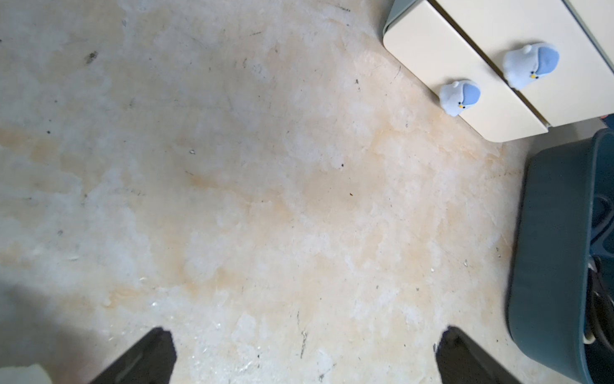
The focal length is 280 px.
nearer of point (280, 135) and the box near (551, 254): Point (280, 135).
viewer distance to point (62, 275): 146 mm.
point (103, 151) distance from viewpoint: 157 mm.
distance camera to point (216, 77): 184 mm.
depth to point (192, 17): 181 mm.
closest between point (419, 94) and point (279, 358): Point (279, 358).
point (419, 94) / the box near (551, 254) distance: 187 mm.
